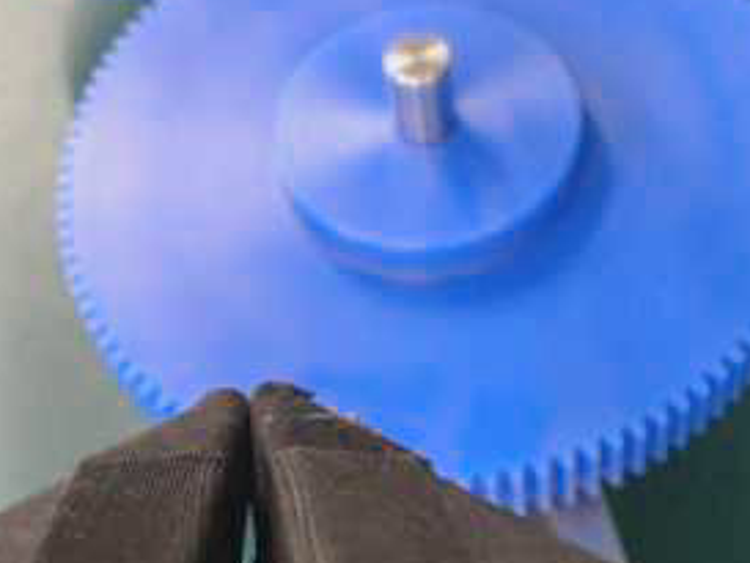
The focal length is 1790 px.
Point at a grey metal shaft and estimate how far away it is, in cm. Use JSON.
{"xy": [418, 61], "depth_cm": 32.2}
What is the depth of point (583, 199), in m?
0.335
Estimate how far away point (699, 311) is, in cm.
31.9
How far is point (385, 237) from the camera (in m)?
0.326
